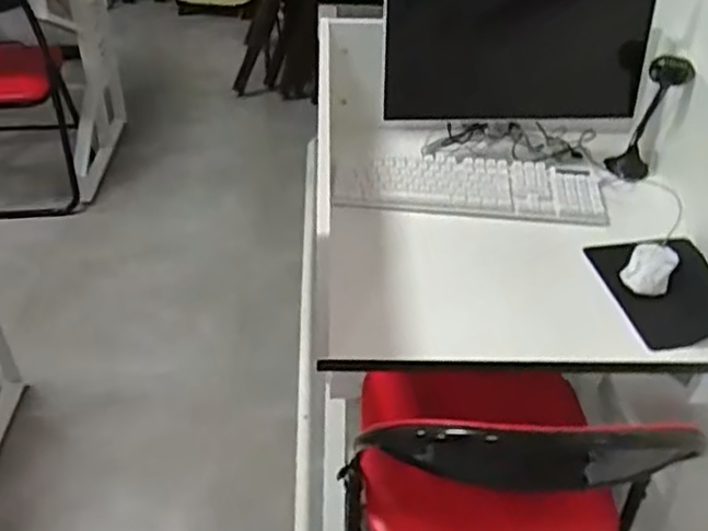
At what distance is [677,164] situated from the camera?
1133 millimetres

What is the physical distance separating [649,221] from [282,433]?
90.5 centimetres

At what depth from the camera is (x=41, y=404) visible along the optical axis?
1600 millimetres

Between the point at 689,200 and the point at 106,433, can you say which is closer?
the point at 689,200

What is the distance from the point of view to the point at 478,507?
3.599 ft

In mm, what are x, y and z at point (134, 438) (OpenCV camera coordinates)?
(-480, 378, 1597)

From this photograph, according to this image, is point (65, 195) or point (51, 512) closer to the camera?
point (51, 512)

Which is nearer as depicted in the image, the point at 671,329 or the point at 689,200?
the point at 671,329

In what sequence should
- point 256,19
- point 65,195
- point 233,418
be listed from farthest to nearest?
point 256,19 > point 65,195 > point 233,418

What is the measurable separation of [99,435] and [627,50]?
1.27m

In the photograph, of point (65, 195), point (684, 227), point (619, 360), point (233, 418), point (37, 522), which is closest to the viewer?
point (619, 360)

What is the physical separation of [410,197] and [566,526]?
530mm

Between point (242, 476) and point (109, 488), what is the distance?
0.913 feet

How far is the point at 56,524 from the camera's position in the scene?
4.842ft

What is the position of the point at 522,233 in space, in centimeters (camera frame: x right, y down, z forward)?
(24.1, -4.5, 106.2)

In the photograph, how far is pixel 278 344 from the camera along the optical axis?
1.77 metres

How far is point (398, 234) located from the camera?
1062 mm

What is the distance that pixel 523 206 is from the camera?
1.10 meters

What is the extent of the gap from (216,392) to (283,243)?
46.3 centimetres

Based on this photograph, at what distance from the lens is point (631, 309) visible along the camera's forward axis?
3.229 feet

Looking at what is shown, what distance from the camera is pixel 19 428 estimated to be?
1.55 meters

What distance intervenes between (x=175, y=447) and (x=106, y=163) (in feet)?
2.91

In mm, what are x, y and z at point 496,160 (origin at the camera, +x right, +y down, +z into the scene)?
(220, -162, 1153)
